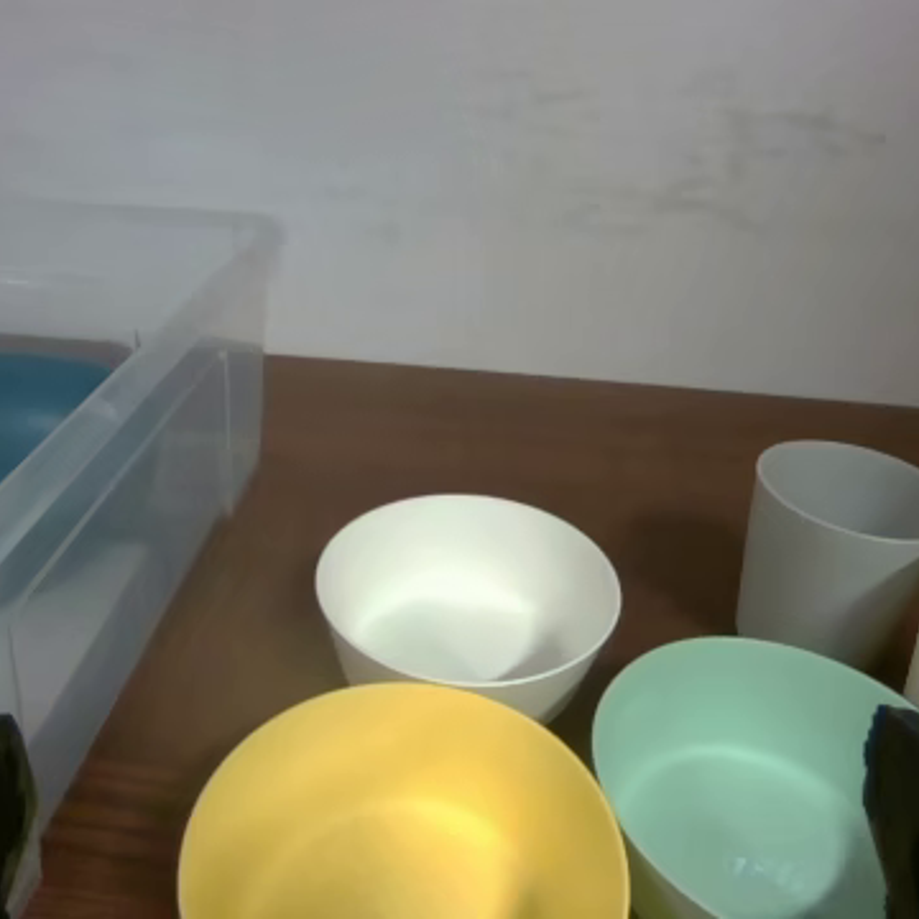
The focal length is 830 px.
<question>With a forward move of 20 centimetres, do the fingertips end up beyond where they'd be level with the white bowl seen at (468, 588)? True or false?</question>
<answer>False.</answer>
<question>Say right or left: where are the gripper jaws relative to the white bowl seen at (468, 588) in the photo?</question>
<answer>Left.</answer>
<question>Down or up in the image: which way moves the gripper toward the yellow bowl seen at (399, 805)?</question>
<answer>Down.</answer>
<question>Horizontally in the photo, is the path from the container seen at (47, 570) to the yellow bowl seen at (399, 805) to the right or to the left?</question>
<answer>Right.</answer>
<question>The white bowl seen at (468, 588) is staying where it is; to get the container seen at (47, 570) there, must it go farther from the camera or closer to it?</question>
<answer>Farther.</answer>
